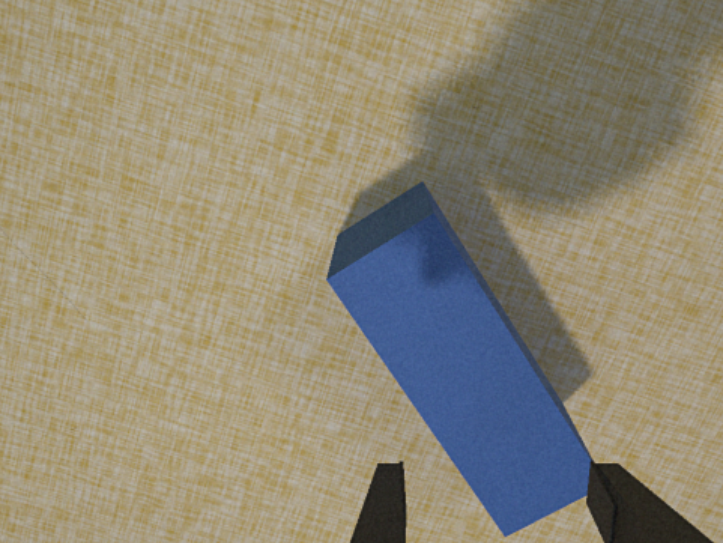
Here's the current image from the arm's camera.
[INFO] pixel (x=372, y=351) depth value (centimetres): 31.7
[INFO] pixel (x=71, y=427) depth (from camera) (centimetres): 33.3
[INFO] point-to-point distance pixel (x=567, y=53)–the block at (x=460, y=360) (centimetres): 13.2
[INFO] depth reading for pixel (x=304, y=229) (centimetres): 30.1
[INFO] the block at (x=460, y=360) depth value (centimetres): 24.7
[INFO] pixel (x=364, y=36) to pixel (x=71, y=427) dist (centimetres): 22.8
